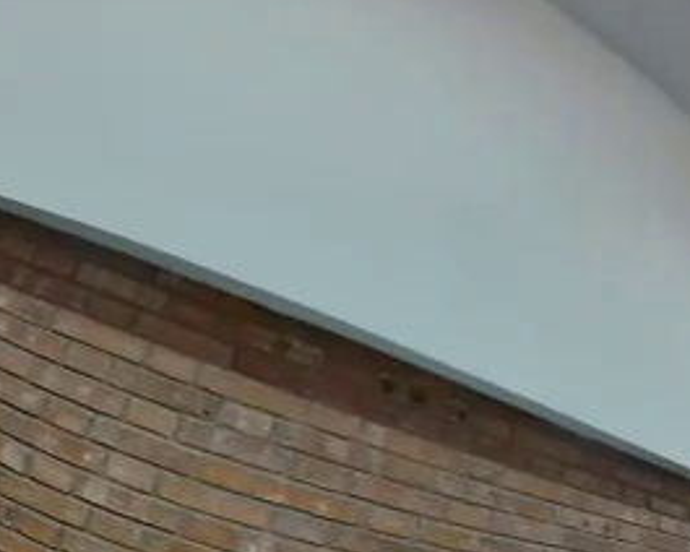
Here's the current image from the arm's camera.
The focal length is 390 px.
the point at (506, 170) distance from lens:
1.02 metres.
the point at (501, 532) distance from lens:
0.75 metres.
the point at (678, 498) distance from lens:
0.81 metres.
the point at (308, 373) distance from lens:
0.87 metres.
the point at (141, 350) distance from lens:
0.86 metres.
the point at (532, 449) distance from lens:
0.84 metres.
